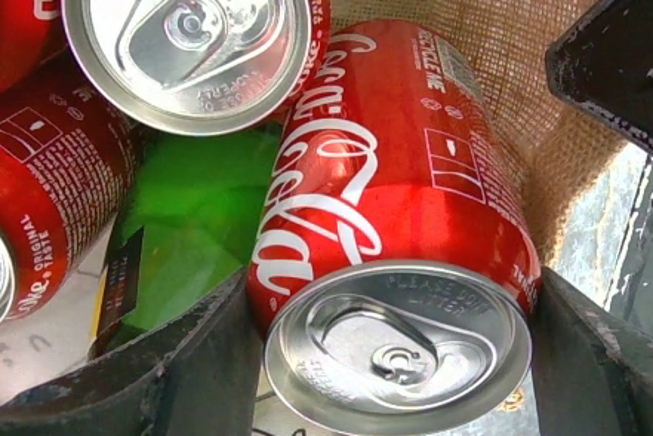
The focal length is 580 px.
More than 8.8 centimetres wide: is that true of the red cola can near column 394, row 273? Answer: No.
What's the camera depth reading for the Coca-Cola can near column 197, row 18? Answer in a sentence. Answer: From the lens, the Coca-Cola can near column 197, row 18 is about 12.8 centimetres away.
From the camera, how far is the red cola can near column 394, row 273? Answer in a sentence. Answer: Seen from the camera, the red cola can near column 394, row 273 lies at a depth of 10.5 centimetres.
